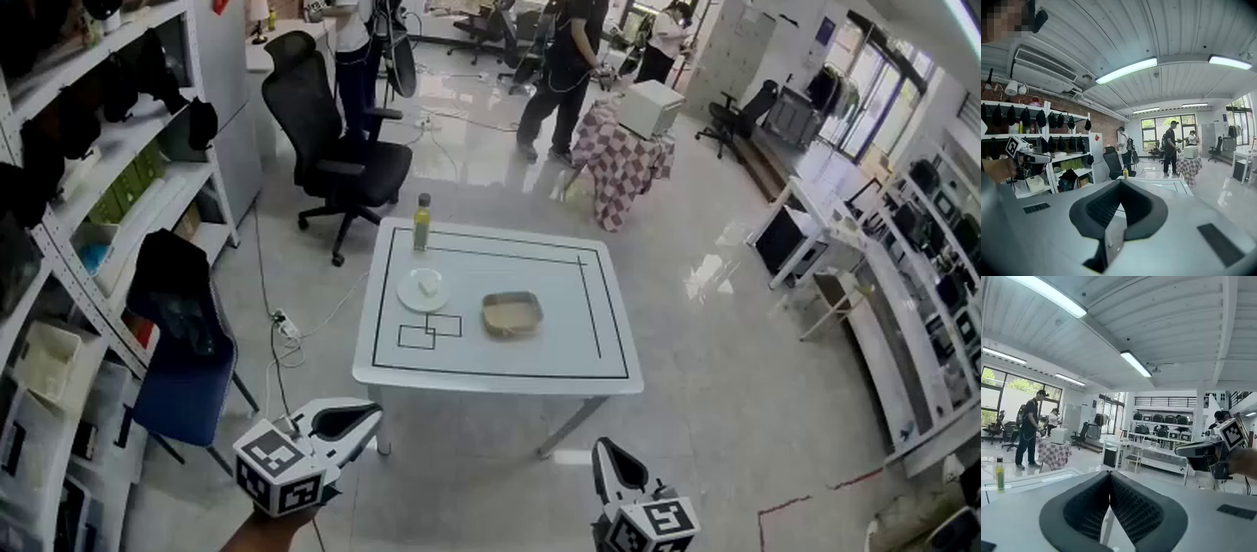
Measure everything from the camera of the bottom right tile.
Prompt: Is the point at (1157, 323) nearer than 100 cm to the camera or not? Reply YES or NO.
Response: NO

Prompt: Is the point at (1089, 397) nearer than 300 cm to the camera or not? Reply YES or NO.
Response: NO

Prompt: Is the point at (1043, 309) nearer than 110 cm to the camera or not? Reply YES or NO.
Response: NO

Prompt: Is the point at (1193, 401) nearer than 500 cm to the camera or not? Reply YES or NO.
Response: NO

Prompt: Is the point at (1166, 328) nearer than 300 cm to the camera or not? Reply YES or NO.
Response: YES

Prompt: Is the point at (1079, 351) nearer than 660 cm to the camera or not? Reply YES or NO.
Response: YES

